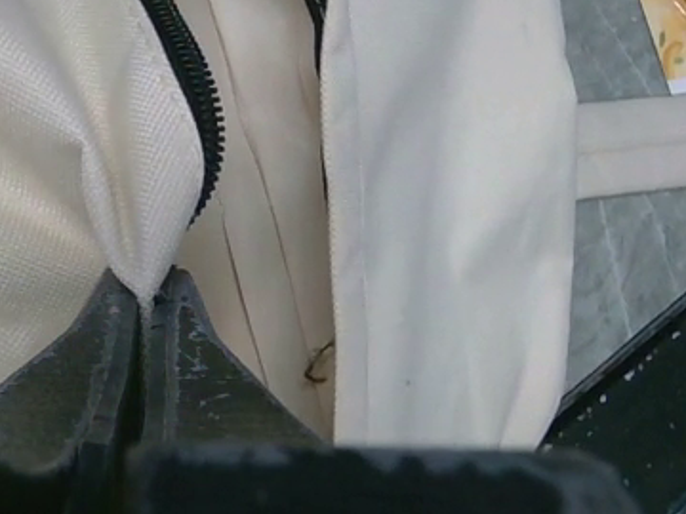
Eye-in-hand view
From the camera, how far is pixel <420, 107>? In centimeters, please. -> 25.9 cm
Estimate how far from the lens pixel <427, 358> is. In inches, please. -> 10.1 in
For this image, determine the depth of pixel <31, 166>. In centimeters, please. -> 16.3 cm
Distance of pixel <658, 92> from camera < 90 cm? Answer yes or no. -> yes
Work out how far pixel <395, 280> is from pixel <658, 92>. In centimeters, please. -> 28.0 cm
